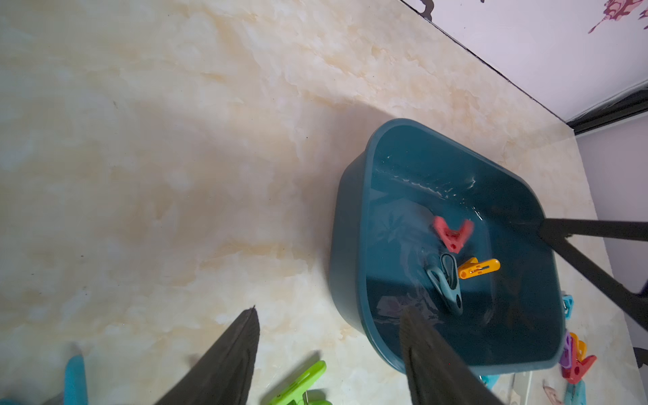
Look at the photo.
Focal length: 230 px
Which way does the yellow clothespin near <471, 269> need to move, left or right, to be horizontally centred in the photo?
left

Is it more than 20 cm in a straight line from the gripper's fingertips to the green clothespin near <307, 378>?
no

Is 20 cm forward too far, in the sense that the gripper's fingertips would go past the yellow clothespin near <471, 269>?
yes

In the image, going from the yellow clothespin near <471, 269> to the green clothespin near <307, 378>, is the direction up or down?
down

